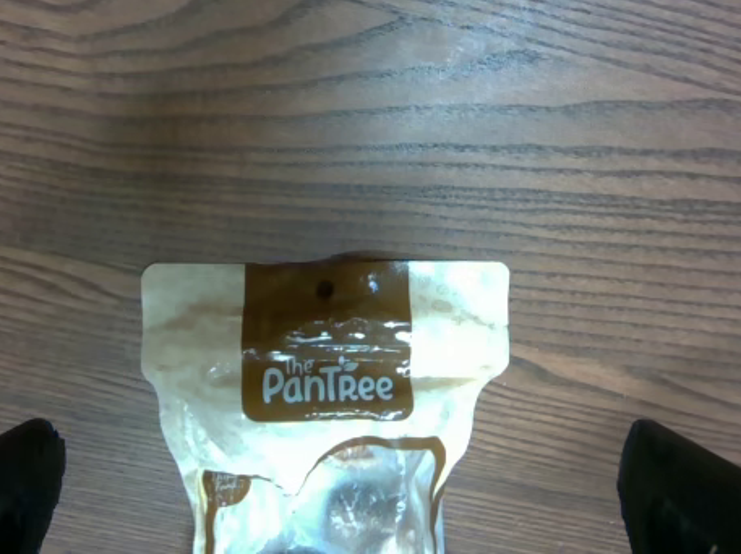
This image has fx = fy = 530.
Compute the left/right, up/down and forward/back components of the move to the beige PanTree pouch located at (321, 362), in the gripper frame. 4 mm left; 58 mm down; 105 mm forward
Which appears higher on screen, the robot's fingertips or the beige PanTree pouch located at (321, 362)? The beige PanTree pouch located at (321, 362)
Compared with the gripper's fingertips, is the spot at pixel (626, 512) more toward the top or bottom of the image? Bottom
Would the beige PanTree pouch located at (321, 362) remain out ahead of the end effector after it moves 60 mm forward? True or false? True
